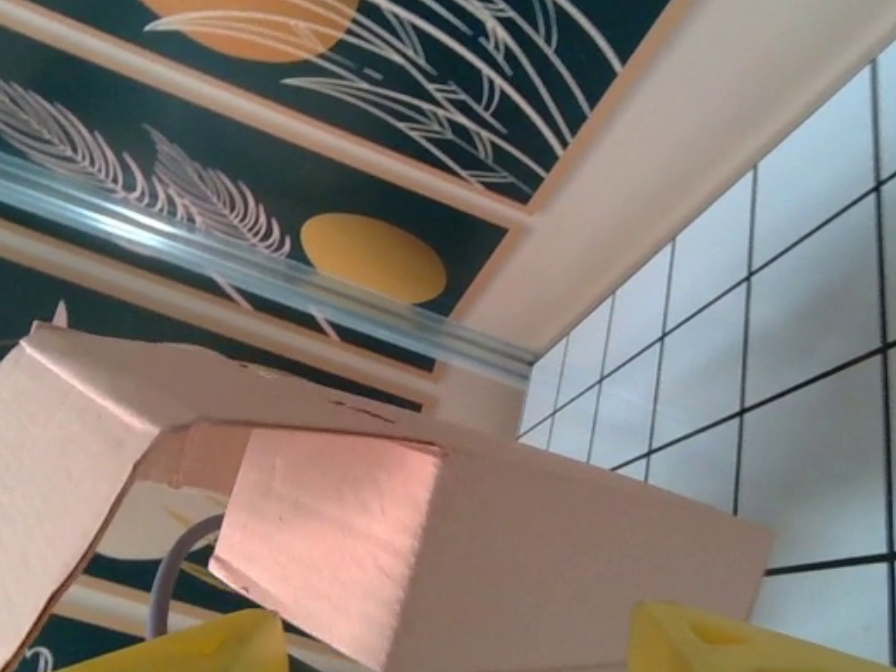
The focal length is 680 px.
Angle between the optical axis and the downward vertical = 81 deg
